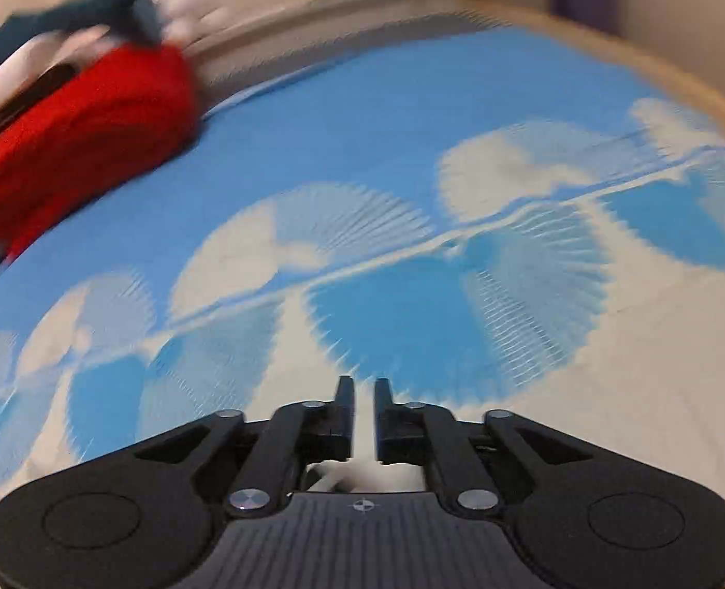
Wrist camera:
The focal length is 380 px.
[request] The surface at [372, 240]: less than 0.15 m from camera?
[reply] no
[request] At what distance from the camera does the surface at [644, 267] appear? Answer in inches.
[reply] The surface at [644, 267] sits about 10.4 in away.
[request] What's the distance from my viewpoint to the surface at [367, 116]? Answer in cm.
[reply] That's 54.2 cm.
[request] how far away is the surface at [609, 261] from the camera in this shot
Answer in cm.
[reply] It's 27.9 cm away.
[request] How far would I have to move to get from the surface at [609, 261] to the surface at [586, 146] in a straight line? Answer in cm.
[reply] Roughly 19.0 cm.
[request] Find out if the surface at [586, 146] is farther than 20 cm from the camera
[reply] yes
